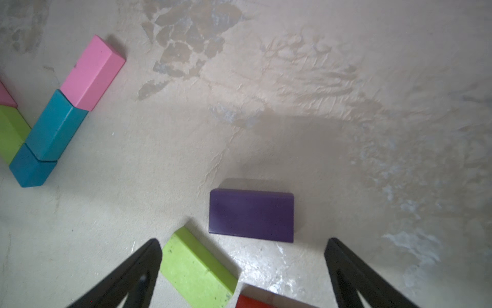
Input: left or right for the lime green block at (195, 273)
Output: left
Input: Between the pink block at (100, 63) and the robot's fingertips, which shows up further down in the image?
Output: the robot's fingertips
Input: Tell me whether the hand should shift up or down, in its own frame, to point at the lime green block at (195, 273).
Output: down
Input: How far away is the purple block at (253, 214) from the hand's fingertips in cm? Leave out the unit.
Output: 3.0
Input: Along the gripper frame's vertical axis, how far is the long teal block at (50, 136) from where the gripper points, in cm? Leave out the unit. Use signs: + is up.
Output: 2.7
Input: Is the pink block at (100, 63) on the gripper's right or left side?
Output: left
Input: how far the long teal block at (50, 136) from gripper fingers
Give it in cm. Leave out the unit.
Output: 20.9
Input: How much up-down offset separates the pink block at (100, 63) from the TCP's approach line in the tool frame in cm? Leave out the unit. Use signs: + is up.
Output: 8.5
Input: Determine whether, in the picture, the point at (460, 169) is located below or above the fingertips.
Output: above
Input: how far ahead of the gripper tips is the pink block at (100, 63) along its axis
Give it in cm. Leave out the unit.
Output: 11.2
